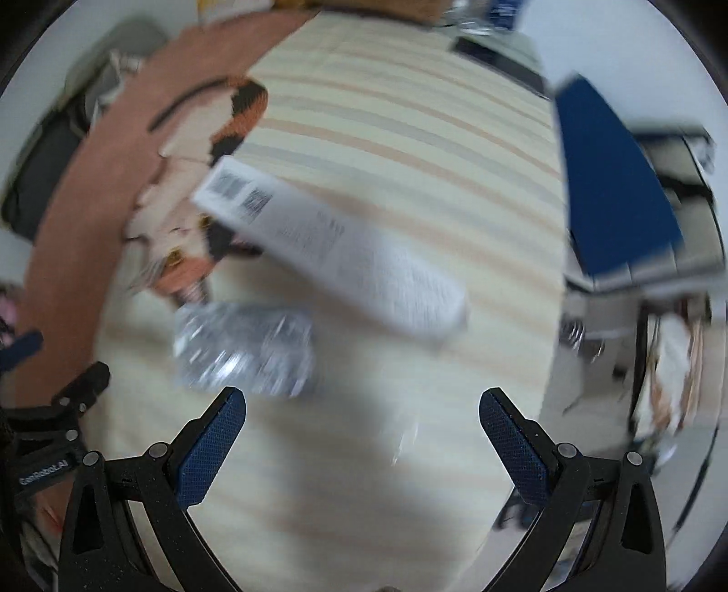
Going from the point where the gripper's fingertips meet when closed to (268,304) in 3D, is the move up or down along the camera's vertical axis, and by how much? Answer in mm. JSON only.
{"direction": "up", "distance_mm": 41}

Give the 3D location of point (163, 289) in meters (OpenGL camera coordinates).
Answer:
(-0.172, 0.018, -0.200)

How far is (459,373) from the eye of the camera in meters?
0.208

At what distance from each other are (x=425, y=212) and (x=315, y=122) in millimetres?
140

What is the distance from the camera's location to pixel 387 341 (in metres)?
0.206

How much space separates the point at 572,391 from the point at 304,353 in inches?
51.17

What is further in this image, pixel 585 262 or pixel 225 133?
pixel 585 262

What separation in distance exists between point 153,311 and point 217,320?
0.070m

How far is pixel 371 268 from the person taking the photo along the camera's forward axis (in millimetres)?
186

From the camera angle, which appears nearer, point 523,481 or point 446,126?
point 523,481

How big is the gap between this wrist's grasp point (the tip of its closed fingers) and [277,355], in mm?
93

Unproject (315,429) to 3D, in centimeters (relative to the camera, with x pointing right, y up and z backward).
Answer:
(-3.4, -8.9, -19.6)

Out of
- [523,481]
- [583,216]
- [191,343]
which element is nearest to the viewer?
[523,481]

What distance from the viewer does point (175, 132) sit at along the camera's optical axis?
0.715ft

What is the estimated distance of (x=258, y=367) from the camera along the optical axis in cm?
19.7

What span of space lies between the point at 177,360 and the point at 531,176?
1.255 feet

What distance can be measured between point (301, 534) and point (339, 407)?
129mm

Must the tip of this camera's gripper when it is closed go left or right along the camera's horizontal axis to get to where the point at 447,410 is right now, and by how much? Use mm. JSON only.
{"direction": "right", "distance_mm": 68}

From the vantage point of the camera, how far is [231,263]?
20.6cm

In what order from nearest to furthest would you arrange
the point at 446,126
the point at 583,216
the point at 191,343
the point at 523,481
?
the point at 523,481 → the point at 191,343 → the point at 446,126 → the point at 583,216

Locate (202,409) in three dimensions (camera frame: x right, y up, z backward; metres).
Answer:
(-0.128, -0.080, -0.191)

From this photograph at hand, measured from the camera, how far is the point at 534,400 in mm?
212

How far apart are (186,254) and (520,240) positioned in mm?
298

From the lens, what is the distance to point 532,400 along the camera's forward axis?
211 mm

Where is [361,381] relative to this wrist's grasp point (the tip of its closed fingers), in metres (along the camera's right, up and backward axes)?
(-0.001, -0.016, -0.073)

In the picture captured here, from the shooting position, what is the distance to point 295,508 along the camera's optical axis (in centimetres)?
18.7

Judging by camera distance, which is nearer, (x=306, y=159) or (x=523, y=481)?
(x=523, y=481)
